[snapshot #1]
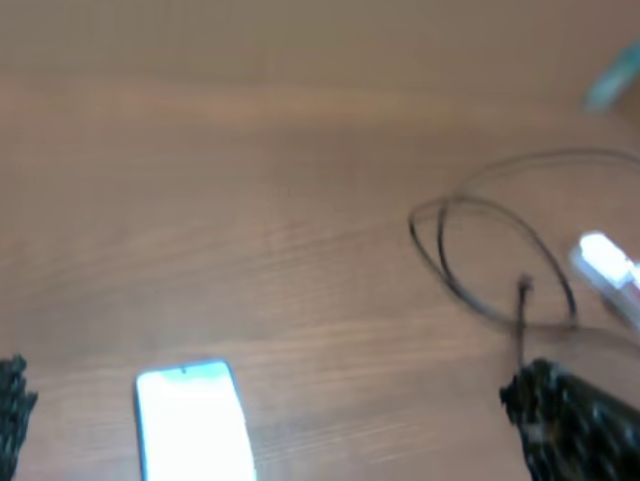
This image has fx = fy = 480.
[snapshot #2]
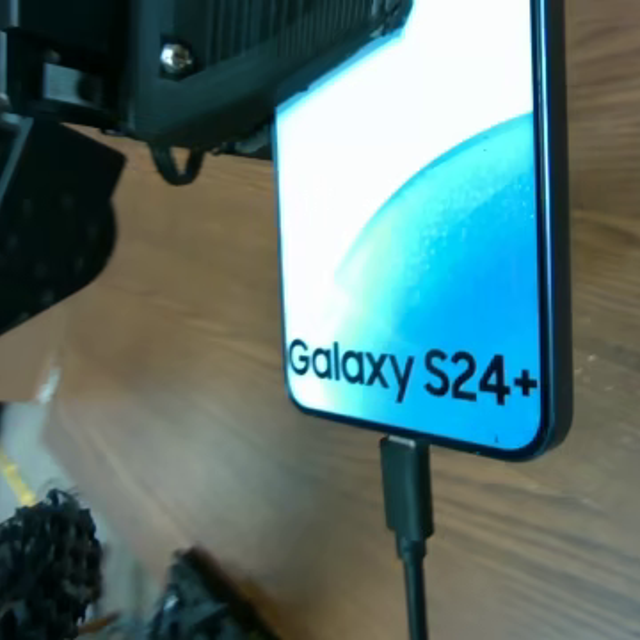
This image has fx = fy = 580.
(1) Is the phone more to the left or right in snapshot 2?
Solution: Right
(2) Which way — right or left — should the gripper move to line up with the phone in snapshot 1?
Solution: Left
